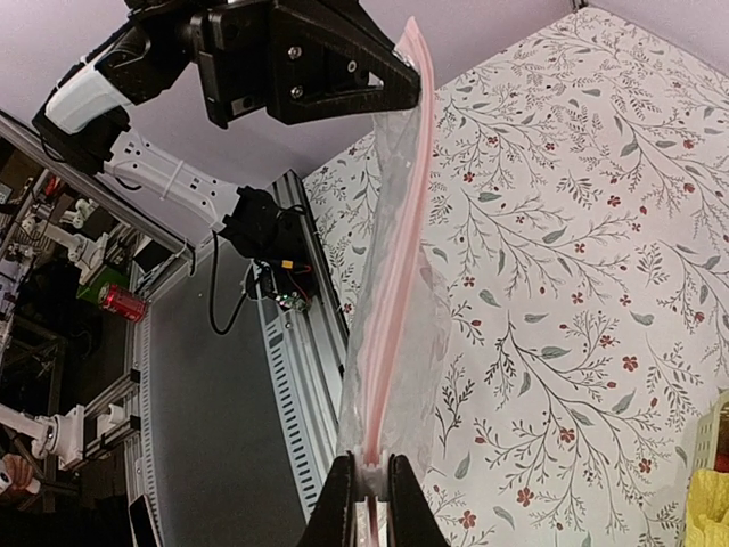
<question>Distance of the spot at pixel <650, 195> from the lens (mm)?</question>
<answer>about 377 mm</answer>
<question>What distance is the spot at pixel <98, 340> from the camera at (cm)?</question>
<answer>about 272.0 cm</answer>
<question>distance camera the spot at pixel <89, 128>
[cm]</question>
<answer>about 37.1 cm</answer>
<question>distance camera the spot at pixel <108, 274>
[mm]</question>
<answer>about 1148 mm</answer>
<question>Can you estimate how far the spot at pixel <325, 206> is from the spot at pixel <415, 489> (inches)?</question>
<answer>about 24.0 in</answer>
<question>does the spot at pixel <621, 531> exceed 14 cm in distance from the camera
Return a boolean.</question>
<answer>true</answer>
